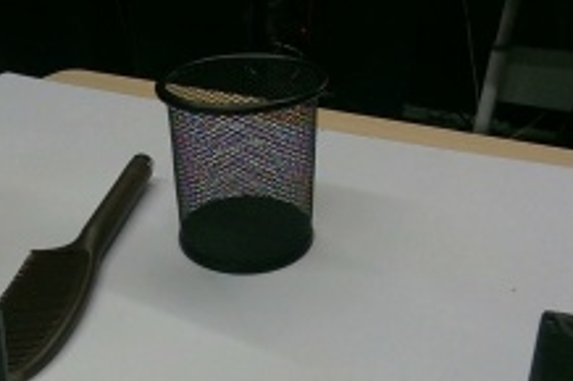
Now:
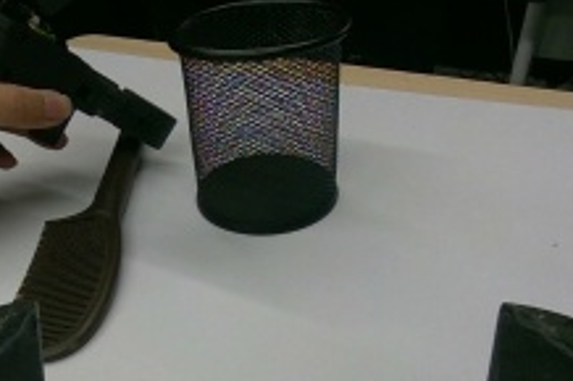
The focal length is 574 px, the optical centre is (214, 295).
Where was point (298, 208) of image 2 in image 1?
[275, 250]
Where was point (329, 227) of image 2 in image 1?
[305, 268]
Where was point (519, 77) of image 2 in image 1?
[483, 120]
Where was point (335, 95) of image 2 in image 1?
[312, 146]
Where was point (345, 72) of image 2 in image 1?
[321, 118]
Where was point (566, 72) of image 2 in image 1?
[527, 116]
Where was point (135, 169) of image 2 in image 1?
[119, 207]
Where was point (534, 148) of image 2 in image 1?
[495, 196]
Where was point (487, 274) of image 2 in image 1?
[451, 316]
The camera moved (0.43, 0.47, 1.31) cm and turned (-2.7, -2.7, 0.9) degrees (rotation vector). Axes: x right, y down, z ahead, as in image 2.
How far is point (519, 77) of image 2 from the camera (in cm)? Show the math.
In image 1: (483, 120)
Lens distortion: small
Without the rotation = (483, 120) rotated by (2.7, 2.7, -0.9) degrees = (518, 81)
Parallax in y = 81 - 77 = 4 px, too small to triangulate
Estimated depth ≈ 150.2 cm
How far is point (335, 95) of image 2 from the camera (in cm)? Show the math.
In image 1: (312, 146)
Lens distortion: small
Without the rotation = (312, 146) rotated by (2.7, 2.7, -0.9) degrees = (339, 113)
Parallax in y = 113 - 95 = 18 px
Pixels from centre = 113 - 295 = -182 px
Depth = (focal length · move down - pixels from centre · move ahead) / parallax = (574 · 0.47 - (-182) · 1.31) / 18 = (269.78 - (-238.42)) / 18 = 508.2 / 18 = 28.2 cm
